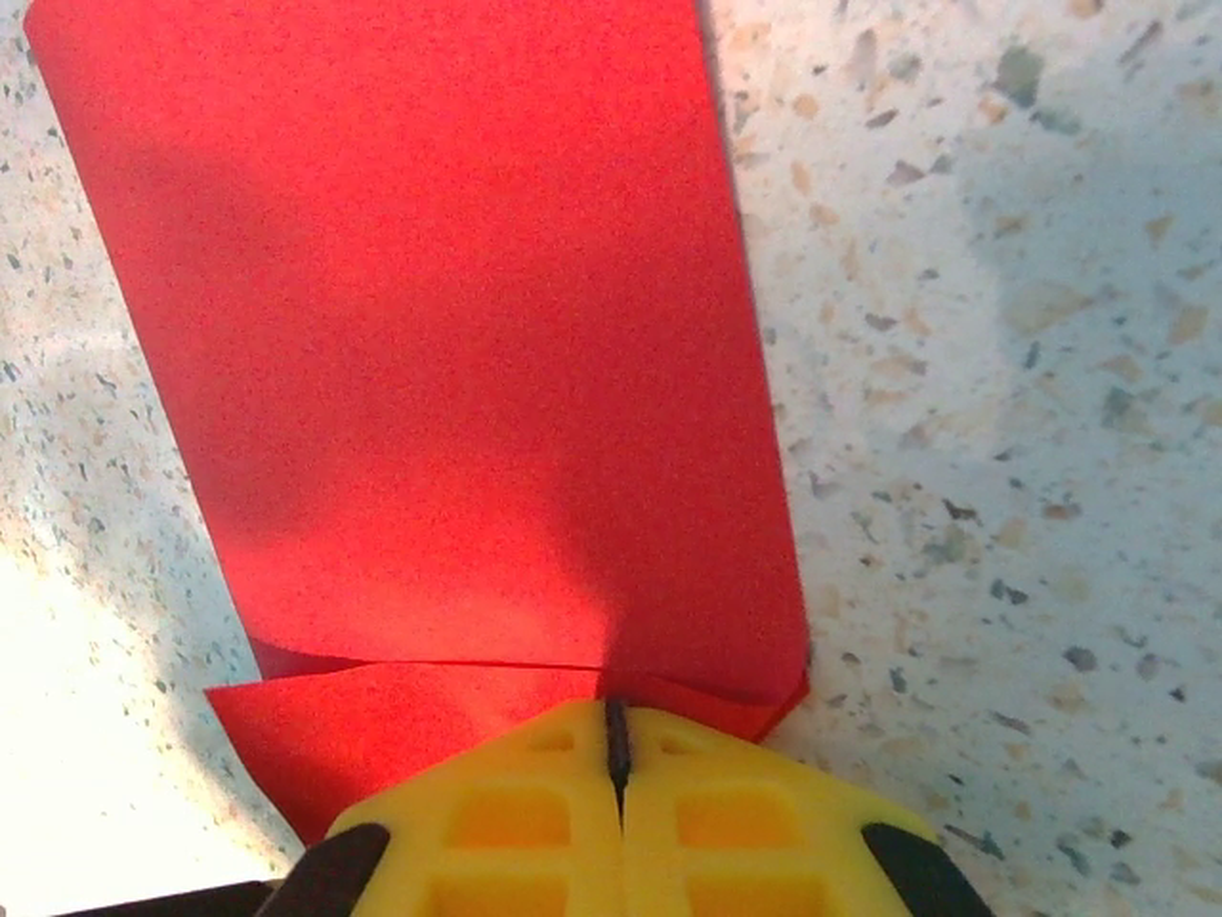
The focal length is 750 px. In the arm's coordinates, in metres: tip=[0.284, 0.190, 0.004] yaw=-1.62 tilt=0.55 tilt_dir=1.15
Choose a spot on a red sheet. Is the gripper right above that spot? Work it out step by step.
Red sheet: pixel (422, 237)
Spot straight below the gripper: (628, 740)
Offset right in the image ~ -0.026 m
Offset up in the image ~ 0.062 m
Image right, in the arm's axes = (cos(yaw), sin(yaw)) = (cos(-1.62), sin(-1.62)) = (-0.049, -0.999)
Image up, in the arm's axes = (-sin(yaw), cos(yaw)) = (0.999, -0.049)
Move = offset right * image right + offset up * image up = -0.026 * (-0.049, -0.999) + 0.062 * (0.999, -0.049) = (0.063, 0.023) m
New position = tip + move = (0.284, 0.190) + (0.063, 0.023) = (0.347, 0.213) m
Distance to move = sqrt(0.063**2 + 0.023**2) = 0.067 m
Lined up (within 0.02 m)? 0.067 >= 0.02, so no
